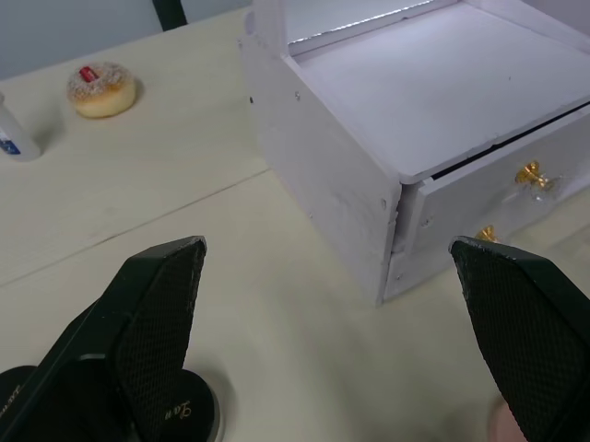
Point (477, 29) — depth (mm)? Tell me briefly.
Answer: From the lens, point (477, 29) is about 237 mm away.
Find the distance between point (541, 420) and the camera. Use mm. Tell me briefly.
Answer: In camera coordinates, point (541, 420) has a depth of 65 mm.
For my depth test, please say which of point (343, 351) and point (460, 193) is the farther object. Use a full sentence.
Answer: In terms of distance to the camera, between point (343, 351) and point (460, 193) the larger belongs to point (343, 351).
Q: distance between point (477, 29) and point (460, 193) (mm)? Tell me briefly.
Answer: From point (477, 29) to point (460, 193) it is 131 mm.
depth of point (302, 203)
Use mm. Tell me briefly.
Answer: The camera sees point (302, 203) at a depth of 298 mm.
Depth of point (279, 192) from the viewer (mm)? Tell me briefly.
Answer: Point (279, 192) appears at a camera distance of 327 mm.
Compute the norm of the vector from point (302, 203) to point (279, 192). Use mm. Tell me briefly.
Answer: From point (302, 203) to point (279, 192) it is 37 mm.
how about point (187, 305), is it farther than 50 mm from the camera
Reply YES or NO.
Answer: YES
